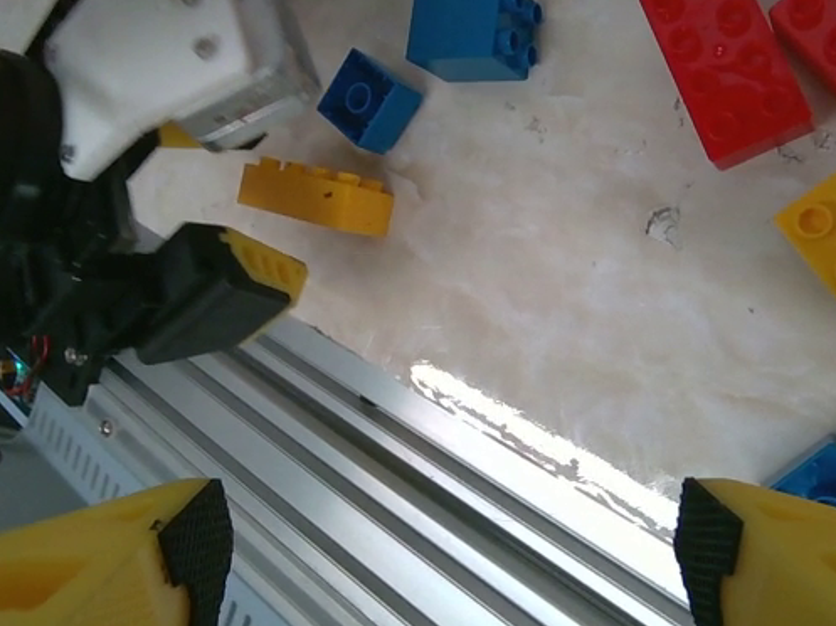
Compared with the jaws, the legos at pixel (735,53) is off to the right.
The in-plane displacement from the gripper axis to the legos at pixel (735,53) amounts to 3.5 in right and 1.6 in up.
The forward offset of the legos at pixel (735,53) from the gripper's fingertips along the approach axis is 5.7 in.
